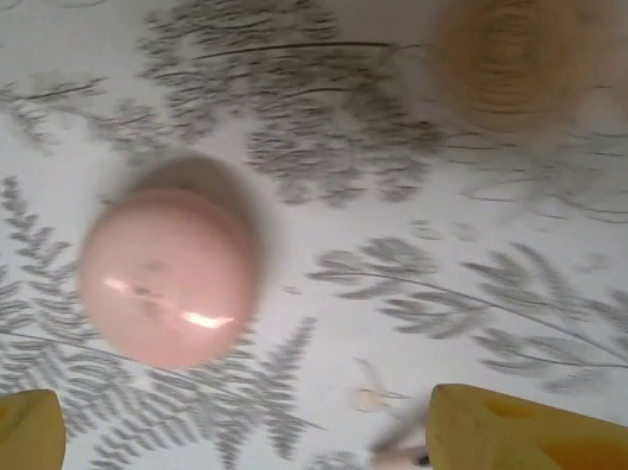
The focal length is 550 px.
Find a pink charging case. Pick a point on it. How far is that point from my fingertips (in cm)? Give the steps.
Where the fingertips would meet: pixel (246, 412), depth: about 9.3 cm
Pink charging case: pixel (170, 276), depth: about 13.8 cm
Ahead = object depth - fingertip depth = 13.8 - 9.3 = 4.5 cm
Right of the fingertips: about -1.9 cm
Down from the fingertips: about -1.7 cm
Total distance = sqrt(ahead^2 + right^2 + down^2) = sqrt(4.5^2 + (-1.9)^2 + (-1.7)^2) = 5.2 cm
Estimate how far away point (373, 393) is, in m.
0.16
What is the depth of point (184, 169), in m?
0.15
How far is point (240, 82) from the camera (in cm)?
14.1
